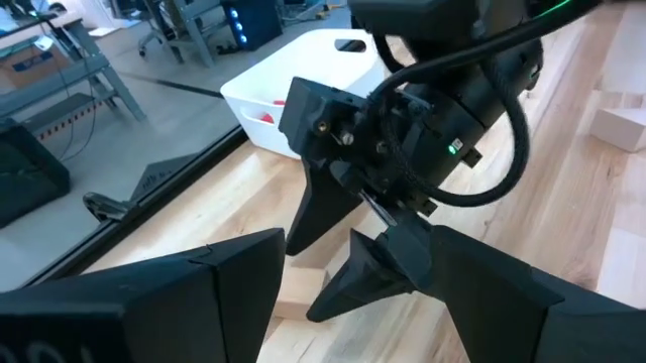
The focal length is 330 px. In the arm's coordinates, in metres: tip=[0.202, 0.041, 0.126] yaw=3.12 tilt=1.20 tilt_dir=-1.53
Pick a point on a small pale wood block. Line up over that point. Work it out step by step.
Small pale wood block: at (618, 127)
Spot straight below the gripper: below the image
Offset right in the image ≈ 0.241 m
Offset up in the image ≈ 0.188 m
Image right, in the arm's axes = (cos(yaw), sin(yaw)) = (cos(3.12), sin(3.12)) = (-1.000, 0.022)
Image up, in the arm's axes = (-sin(yaw), cos(yaw)) = (-0.022, -1.000)
Move = offset right · image right + offset up · image up = 0.241 · (-1.000, 0.022) + 0.188 · (-0.022, -1.000) = (-0.245, -0.183) m
Goal = tip + move = (0.202, 0.041) + (-0.245, -0.183) = (-0.043, -0.142) m
Distance to move = √((-0.245)² + (-0.183)²) = 0.306 m
Lined up before the move (within 0.02 m)? 0.306 ≥ 0.02, so no
